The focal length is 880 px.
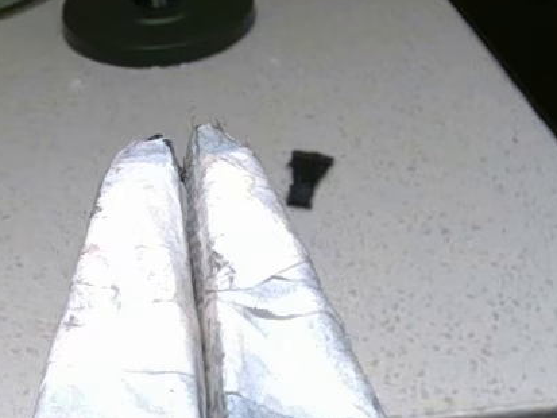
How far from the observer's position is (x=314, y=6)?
2.179ft

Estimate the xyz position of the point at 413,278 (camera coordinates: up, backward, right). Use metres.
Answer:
(-0.034, -0.452, 0.063)

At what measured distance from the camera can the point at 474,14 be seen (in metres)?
0.645

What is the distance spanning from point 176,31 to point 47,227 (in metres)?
0.200

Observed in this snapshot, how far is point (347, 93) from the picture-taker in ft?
1.894

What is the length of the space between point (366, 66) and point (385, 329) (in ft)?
0.752

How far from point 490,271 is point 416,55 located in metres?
0.203

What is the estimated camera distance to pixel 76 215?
0.481 metres

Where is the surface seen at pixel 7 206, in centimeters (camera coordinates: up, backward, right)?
(0.1, -48.4, -15.5)

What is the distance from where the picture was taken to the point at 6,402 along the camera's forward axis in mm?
382

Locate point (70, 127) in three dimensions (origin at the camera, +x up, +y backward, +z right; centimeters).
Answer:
(5.2, -54.6, -13.3)

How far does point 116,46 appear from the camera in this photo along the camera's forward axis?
598 mm

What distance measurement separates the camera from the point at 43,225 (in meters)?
0.473

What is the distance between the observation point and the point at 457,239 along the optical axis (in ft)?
1.560

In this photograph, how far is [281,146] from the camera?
0.534 meters

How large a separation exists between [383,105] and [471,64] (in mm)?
74
